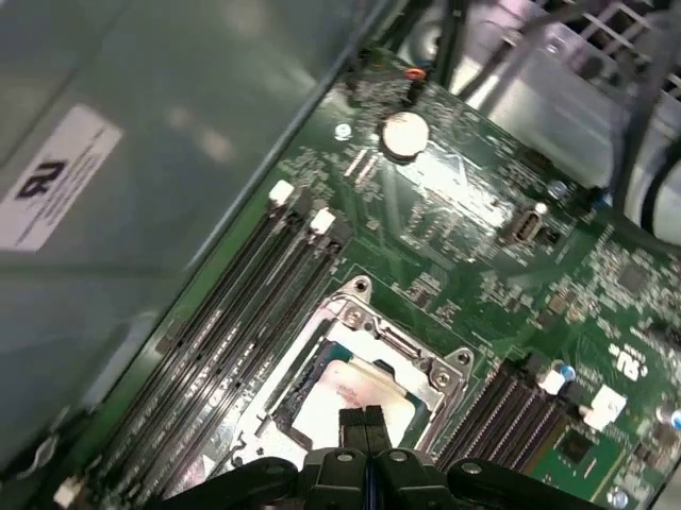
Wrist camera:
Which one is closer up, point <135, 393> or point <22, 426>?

point <22, 426>

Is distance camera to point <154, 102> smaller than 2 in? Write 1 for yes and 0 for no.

0

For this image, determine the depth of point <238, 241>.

7.3 in

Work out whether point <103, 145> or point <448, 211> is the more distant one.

point <448, 211>

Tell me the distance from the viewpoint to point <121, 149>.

3.5 in

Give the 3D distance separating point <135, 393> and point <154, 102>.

5.5 in

